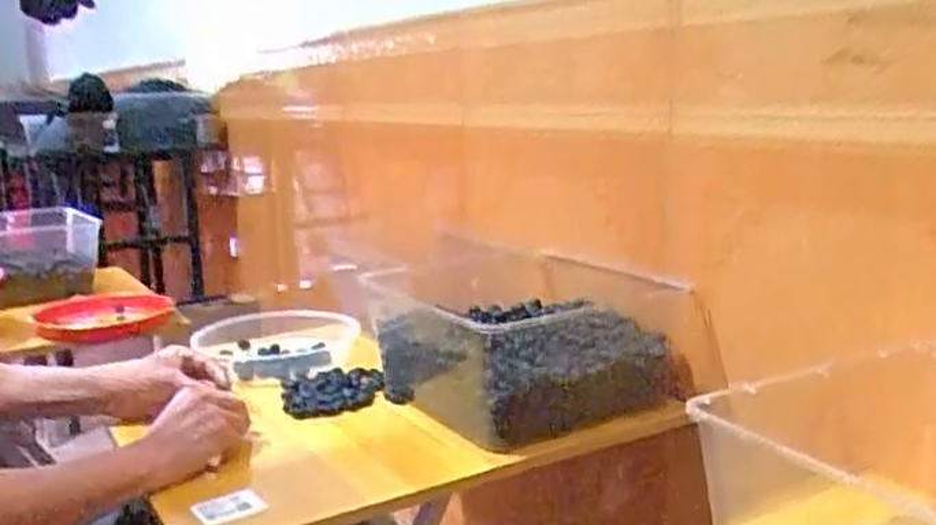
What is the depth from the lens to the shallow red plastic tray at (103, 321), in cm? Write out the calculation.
Edge pixels: (32, 320), (174, 312)
Real span parallel to the image plane ~ 23.7 cm
Span in pixels = sqrt((174 - 32)**2 + (320 - 312)**2) = 142 px
Focal length ~ 870 px
Depth = focal length * real span / span in pixels = 870 * 23.7 / 142 = 145.2 cm
